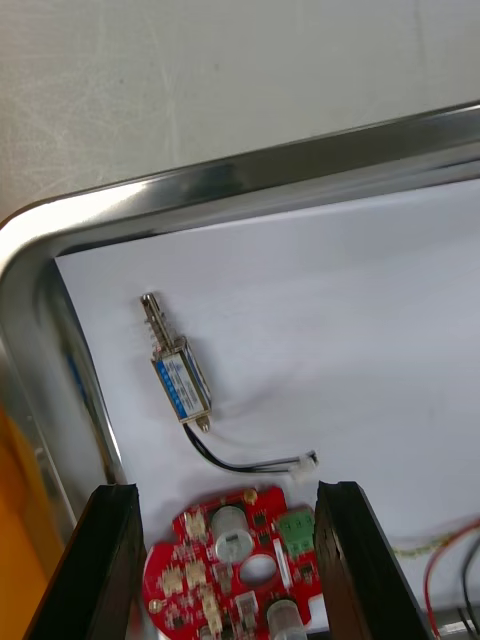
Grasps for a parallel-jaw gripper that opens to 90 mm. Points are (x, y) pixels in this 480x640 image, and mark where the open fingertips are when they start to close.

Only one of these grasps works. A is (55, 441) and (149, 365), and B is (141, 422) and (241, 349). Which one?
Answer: B

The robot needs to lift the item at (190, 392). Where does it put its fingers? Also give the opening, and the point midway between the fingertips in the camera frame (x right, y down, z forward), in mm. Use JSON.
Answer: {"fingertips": [[137, 378], [220, 346]], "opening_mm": 36, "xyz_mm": [-21, 22, 161]}

